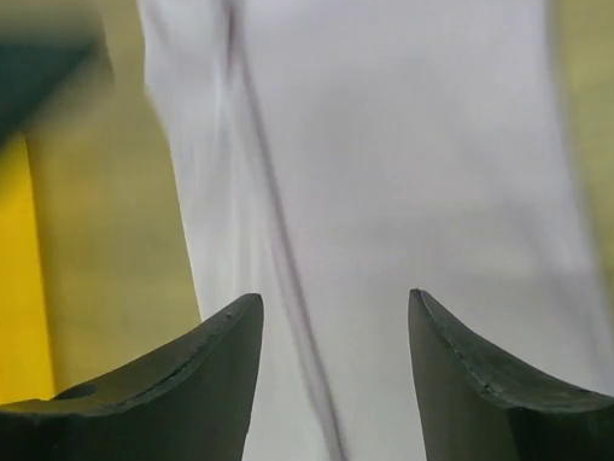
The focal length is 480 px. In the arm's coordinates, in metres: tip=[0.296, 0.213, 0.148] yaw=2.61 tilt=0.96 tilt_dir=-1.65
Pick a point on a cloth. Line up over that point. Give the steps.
Cloth: pixel (357, 105)
Spot straight below the gripper: (465, 267)
Gap right in the image ≈ -0.061 m
Gap up in the image ≈ 0.093 m
Image right, in the arm's axes = (cos(yaw), sin(yaw)) = (cos(2.61), sin(2.61)) = (-0.862, 0.507)
Image up, in the arm's axes = (-sin(yaw), cos(yaw)) = (-0.507, -0.862)
Move = gap right · image right + gap up · image up = -0.061 · (-0.862, 0.507) + 0.093 · (-0.507, -0.862) = (0.005, -0.111) m
Target = tip + move = (0.296, 0.213) + (0.005, -0.111) = (0.301, 0.102) m
Distance to move = √(0.005² + (-0.111)²) = 0.111 m
Lined up already (within 0.02 m)? 0.111 ≥ 0.02, so no
